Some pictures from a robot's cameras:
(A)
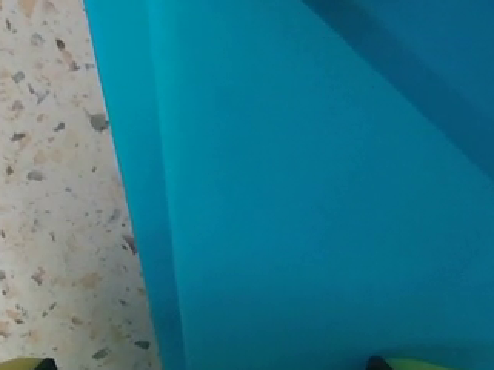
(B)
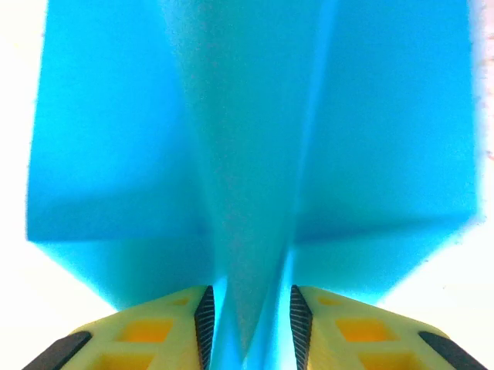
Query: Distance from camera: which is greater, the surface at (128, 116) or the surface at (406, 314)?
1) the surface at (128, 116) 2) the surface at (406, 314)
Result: 2
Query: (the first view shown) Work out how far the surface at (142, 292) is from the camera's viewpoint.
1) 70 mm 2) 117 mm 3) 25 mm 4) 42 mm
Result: 2
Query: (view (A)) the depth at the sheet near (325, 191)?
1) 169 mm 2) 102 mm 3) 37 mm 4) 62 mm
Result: 2
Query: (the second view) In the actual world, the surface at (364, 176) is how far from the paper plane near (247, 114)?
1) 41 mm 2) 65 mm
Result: 1
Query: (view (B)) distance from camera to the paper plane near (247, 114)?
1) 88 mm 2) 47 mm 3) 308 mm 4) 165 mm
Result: 1
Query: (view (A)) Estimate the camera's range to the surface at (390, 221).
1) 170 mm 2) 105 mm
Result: 2
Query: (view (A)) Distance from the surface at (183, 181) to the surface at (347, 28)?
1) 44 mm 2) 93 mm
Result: 1
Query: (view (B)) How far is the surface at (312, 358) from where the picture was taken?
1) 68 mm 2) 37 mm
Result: 1
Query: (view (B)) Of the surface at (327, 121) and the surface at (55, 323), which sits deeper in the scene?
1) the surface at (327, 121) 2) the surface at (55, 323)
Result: 2
